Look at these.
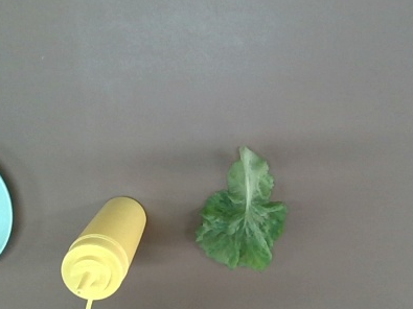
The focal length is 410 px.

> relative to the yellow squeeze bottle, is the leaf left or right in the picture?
right
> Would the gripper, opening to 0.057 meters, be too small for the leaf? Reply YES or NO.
YES
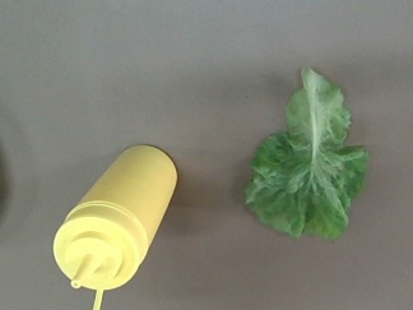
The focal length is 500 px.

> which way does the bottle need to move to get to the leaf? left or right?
right
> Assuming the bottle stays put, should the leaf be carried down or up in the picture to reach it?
down
